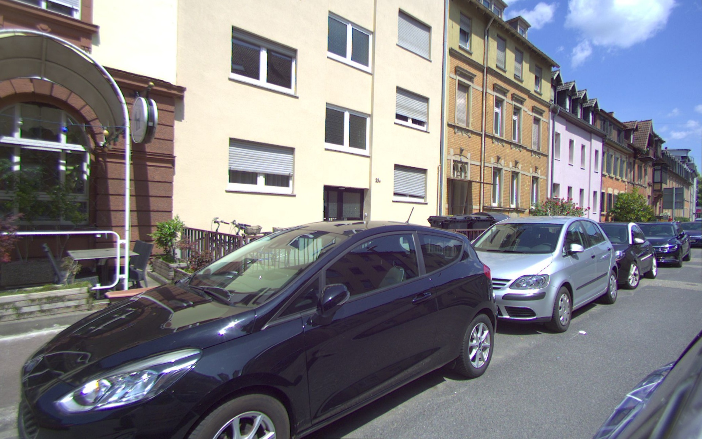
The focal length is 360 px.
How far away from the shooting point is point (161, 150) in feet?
26.1

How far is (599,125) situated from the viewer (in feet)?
87.3

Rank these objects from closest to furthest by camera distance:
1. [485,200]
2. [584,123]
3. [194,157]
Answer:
[194,157]
[485,200]
[584,123]

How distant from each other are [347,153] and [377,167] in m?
1.33

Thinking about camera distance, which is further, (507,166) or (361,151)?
(507,166)

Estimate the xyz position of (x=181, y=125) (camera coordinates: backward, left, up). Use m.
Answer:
(-8.40, 3.81, 2.00)

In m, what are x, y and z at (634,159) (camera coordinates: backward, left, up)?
(-36.03, -28.61, 5.33)

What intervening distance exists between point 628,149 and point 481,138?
2662cm

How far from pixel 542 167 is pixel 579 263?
1851 cm

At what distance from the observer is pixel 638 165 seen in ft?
120

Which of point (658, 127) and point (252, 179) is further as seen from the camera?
point (658, 127)

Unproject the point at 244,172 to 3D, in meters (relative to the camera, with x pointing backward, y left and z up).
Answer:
(-9.83, 2.77, 1.11)

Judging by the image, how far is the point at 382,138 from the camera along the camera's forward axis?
12.6 meters

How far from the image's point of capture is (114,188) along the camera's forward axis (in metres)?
7.40

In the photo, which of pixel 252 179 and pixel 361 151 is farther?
pixel 361 151

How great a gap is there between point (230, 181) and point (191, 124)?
5.45 ft

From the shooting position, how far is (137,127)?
7.10 metres

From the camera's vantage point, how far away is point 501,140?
58.5ft

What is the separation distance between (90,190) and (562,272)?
27.9 feet

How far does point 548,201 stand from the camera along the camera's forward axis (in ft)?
66.5

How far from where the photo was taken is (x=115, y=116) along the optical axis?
7.41 meters

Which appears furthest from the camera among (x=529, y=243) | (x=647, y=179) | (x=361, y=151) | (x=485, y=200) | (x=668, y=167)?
(x=668, y=167)

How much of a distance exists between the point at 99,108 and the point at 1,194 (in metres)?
2.34
